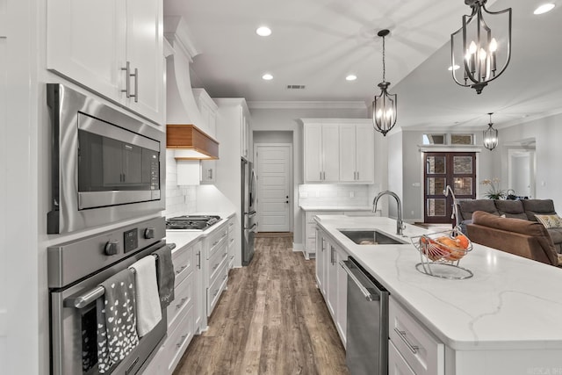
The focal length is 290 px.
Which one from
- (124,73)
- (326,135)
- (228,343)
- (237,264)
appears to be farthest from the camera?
(326,135)

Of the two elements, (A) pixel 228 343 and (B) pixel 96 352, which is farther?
(A) pixel 228 343

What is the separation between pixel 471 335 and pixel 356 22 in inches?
111

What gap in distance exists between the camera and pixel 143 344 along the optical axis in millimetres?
1229

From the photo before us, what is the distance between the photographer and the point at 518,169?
867 cm

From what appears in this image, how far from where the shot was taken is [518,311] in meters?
0.87

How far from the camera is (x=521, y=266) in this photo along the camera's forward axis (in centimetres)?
135

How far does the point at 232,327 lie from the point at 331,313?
34.9 inches

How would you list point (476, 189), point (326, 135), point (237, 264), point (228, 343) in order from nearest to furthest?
1. point (228, 343)
2. point (237, 264)
3. point (326, 135)
4. point (476, 189)

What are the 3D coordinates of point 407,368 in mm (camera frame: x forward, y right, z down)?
(982, 436, 621)

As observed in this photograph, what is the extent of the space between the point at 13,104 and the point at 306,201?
4.93 meters

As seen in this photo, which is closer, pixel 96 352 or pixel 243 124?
pixel 96 352

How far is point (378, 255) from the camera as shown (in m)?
1.56

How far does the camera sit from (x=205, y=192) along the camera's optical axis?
13.8ft

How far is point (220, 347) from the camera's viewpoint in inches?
87.8

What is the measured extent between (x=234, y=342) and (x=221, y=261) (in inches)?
41.3

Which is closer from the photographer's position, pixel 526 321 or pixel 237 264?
pixel 526 321

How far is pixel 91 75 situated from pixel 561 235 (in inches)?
234

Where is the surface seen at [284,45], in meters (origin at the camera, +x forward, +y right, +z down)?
(3.18, 0.03, -1.58)

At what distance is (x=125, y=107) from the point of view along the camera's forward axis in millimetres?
1102

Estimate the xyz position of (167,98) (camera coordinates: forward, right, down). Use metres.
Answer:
(2.45, -0.97, -0.76)

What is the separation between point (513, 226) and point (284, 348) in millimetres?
2783

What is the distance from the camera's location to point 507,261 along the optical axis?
1435 millimetres
